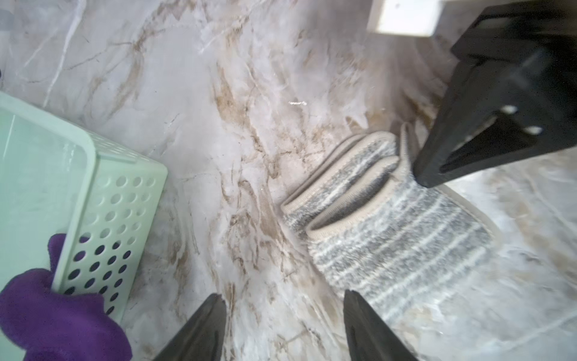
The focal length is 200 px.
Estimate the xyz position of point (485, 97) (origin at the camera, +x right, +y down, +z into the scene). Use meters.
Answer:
(0.107, -0.044, 0.108)

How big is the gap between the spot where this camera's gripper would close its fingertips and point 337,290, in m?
0.096

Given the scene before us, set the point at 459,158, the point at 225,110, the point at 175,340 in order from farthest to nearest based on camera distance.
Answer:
the point at 225,110, the point at 459,158, the point at 175,340

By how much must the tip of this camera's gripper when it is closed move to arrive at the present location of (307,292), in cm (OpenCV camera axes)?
(2.0, 4.3, 9.4)

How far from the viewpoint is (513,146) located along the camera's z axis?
5.01 inches

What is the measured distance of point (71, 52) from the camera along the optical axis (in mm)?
239

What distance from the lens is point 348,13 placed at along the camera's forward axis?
0.600 ft

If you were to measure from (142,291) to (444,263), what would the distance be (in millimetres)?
292

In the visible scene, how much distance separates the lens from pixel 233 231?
0.202 meters

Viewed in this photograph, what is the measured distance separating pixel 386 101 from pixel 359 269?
0.137 meters

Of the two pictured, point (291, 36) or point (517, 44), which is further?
point (291, 36)

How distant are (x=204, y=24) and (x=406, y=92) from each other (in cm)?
20.7

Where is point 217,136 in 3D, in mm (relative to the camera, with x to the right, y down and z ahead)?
(-69, -47, 205)

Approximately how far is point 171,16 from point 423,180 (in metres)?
0.289

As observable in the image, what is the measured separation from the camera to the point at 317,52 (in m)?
0.188

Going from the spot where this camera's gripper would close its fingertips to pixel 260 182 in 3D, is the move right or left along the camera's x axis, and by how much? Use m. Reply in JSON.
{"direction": "left", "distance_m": 0.025}

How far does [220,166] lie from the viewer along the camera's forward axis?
0.671ft

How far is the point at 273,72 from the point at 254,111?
39mm

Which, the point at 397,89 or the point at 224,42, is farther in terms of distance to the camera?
the point at 224,42

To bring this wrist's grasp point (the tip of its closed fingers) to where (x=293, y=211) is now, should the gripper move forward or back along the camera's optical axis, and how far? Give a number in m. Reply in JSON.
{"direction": "forward", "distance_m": 0.088}

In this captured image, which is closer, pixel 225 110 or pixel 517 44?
pixel 517 44

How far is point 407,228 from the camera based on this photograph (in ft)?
0.531

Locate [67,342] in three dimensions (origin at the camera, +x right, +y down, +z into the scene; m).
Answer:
(-0.151, 0.101, 0.139)

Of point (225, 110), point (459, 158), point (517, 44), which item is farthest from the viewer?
point (225, 110)

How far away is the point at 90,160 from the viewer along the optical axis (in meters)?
0.135

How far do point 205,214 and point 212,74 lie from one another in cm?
13.4

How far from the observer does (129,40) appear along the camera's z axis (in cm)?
22.4
